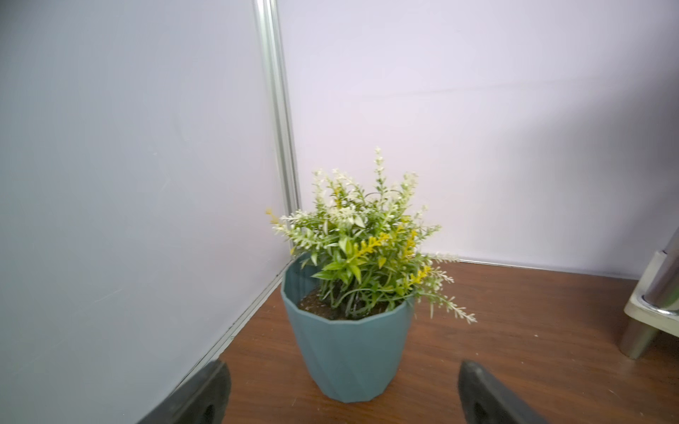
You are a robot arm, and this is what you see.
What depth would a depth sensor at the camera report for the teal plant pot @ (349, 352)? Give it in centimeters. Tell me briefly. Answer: Close to 20.2 cm.
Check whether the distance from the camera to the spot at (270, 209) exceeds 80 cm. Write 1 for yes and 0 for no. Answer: 0
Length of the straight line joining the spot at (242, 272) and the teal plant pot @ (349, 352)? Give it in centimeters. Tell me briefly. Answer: Estimated: 28.4 cm.
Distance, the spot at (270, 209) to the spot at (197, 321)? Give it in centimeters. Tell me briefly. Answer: ~22.6 cm
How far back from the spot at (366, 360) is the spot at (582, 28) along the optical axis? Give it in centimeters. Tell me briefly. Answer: Something like 11.5 cm.
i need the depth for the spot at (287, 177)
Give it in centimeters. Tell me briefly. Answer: Estimated at 52.9 cm.
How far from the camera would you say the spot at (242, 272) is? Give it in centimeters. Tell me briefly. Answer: Roughly 42.0 cm from the viewpoint.
